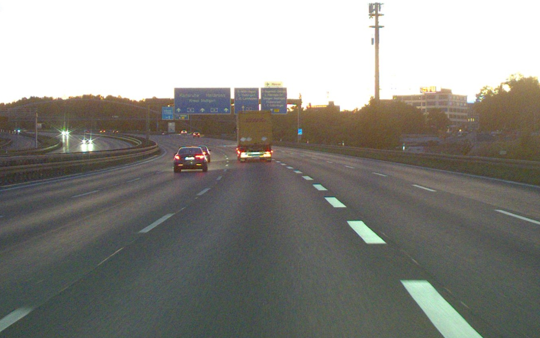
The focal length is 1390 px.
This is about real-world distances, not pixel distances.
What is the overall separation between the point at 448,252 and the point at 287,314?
279 inches

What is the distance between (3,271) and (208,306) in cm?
467

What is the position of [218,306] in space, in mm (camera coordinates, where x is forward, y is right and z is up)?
(13404, -491, -1312)

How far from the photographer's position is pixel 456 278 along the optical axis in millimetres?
16027

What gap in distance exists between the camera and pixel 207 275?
16.5 m

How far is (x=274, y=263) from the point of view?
18.1 meters

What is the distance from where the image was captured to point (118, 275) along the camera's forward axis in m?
16.6

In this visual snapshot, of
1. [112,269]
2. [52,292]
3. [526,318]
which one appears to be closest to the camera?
[526,318]

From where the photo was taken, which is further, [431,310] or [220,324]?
[431,310]

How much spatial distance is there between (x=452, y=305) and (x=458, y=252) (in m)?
6.25

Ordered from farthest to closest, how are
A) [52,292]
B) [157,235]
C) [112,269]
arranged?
[157,235] → [112,269] → [52,292]

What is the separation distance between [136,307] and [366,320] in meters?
2.40

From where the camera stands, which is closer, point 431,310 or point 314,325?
point 314,325

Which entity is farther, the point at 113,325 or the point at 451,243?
the point at 451,243

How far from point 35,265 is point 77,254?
172 cm

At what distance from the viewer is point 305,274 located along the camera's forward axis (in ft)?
54.7

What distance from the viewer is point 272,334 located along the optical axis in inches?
446

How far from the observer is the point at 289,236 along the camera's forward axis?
921 inches

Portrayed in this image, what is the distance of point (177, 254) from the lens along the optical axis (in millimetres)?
19685

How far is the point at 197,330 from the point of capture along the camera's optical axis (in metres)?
11.6

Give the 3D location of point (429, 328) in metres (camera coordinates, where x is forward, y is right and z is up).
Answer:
(11.68, 1.35, -1.33)

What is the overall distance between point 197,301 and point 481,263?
5.33 m

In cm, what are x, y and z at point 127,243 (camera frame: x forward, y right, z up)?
(2167, -221, -116)
